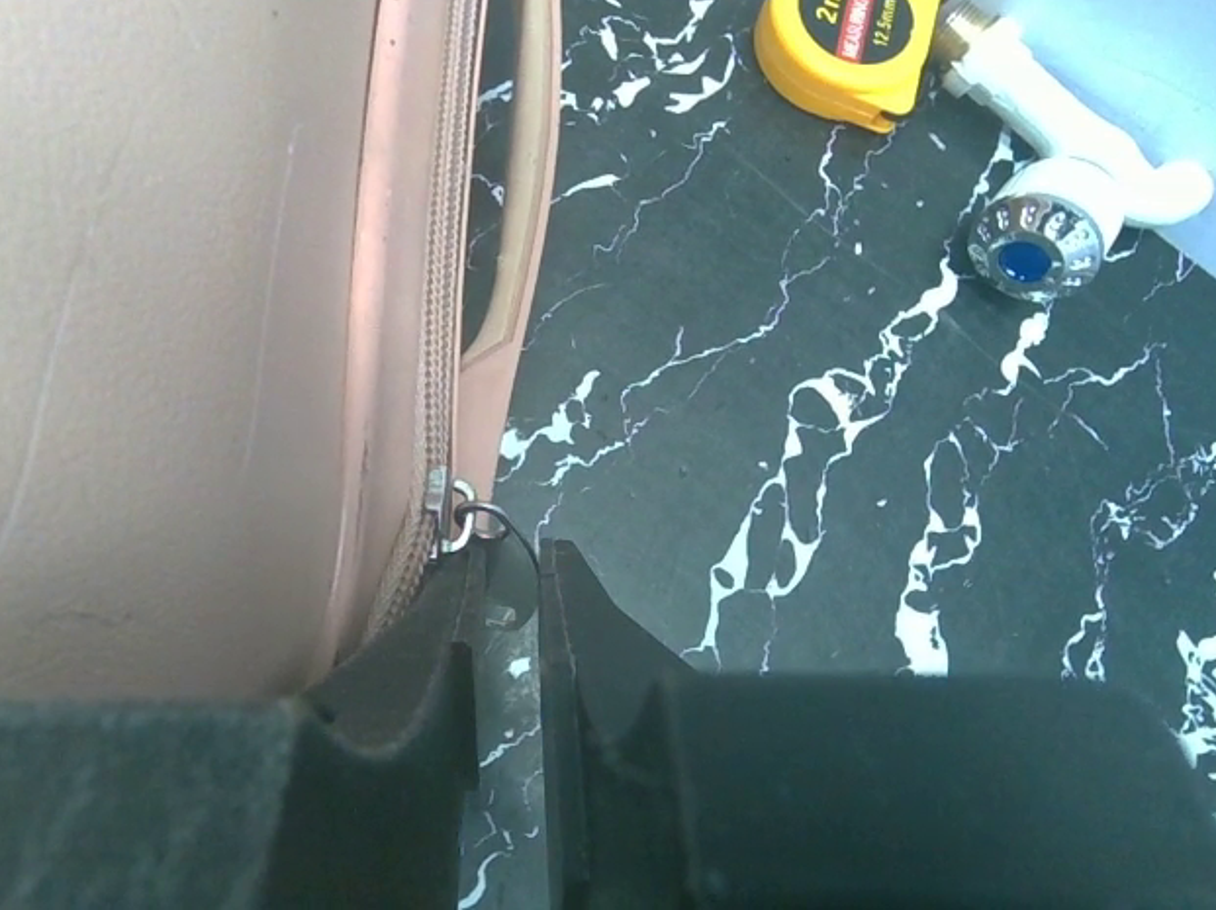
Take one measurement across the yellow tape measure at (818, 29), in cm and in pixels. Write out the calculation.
Real span ≈ 5.6 cm
Edges: (759, 14), (926, 57)
Span in pixels = sqrt((926 - 759)^2 + (57 - 14)^2) = 172 px
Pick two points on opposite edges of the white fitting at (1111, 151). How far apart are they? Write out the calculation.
Real span ≈ 9.6 cm
Edges: (967, 46), (1195, 212)
Span in pixels = sqrt((1195 - 967)^2 + (212 - 46)^2) = 282 px
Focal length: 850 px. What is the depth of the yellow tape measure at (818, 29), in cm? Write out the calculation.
Distance from the camera = focal length * real span / span in pixels = 850 * 5.6 / 172 = 27.7 cm
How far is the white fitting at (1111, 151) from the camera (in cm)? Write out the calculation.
Distance from the camera = focal length * real span / span in pixels = 850 * 9.6 / 282 = 28.9 cm
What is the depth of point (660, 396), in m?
0.26
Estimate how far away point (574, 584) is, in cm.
11.7
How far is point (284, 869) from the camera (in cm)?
3.5
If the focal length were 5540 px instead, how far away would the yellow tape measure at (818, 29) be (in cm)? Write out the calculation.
Distance from the camera = focal length * real span / span in pixels = 5540 * 5.6 / 172 = 180.4 cm
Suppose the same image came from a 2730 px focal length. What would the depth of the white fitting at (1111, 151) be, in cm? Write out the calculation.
Distance from the camera = focal length * real span / span in pixels = 2730 * 9.6 / 282 = 92.9 cm
